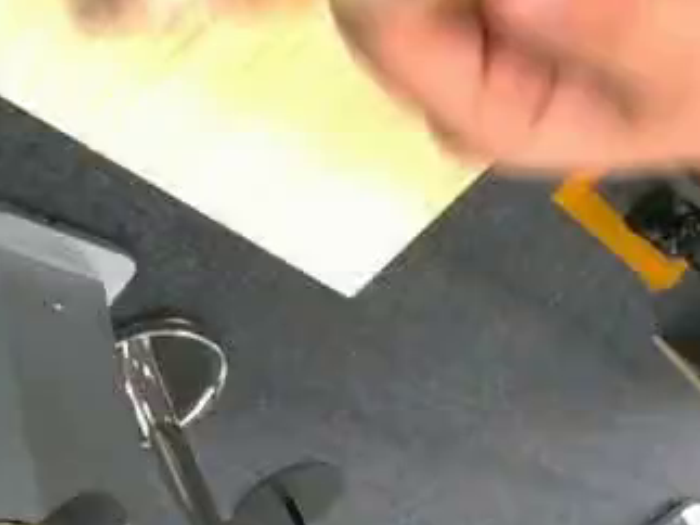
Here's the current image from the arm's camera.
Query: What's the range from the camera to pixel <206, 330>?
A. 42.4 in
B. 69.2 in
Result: B
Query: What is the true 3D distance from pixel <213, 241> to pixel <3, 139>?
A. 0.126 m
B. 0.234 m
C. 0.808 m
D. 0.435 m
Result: D
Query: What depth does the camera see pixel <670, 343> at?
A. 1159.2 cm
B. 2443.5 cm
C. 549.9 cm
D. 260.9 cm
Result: D
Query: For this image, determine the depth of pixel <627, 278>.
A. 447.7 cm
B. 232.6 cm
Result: B
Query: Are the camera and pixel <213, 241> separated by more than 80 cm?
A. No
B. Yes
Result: B
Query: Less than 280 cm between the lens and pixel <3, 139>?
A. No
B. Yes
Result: B
